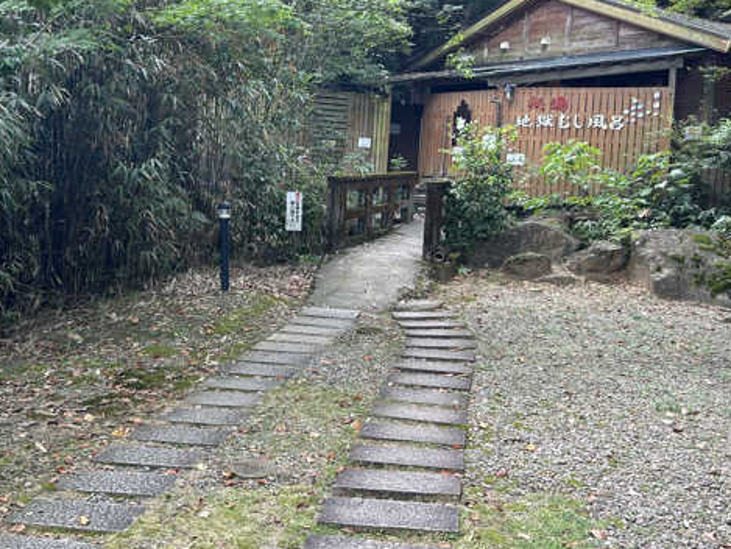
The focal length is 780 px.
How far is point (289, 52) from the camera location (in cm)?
1167

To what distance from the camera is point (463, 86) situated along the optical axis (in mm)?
15245

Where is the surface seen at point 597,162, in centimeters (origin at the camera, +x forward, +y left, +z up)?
(1171, -337, 165)

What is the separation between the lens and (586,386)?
18.5 ft

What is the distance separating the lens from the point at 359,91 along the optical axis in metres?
16.1

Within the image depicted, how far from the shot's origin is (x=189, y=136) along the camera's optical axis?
7.95 metres

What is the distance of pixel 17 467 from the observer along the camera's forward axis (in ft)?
13.2

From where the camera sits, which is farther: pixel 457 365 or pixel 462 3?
pixel 462 3

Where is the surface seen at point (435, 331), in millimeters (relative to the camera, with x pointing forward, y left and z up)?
(7023, -602, -488)

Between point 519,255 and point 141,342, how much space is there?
4.92 metres

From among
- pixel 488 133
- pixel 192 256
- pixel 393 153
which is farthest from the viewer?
pixel 393 153

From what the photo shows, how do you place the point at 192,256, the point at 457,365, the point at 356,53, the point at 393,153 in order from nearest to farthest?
the point at 457,365, the point at 192,256, the point at 356,53, the point at 393,153

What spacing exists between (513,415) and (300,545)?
2.08 m

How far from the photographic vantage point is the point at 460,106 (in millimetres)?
15028

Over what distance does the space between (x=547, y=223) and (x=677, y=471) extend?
19.2 ft

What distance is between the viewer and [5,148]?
18.4 ft

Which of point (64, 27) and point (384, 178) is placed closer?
point (64, 27)

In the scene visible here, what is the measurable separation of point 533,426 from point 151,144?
4.56 meters

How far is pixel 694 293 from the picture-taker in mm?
8496

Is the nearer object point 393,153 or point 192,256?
point 192,256

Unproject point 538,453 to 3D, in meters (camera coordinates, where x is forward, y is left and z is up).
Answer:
(4.36, -0.91, -0.94)

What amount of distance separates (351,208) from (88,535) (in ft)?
24.2

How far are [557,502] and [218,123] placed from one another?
19.1 feet
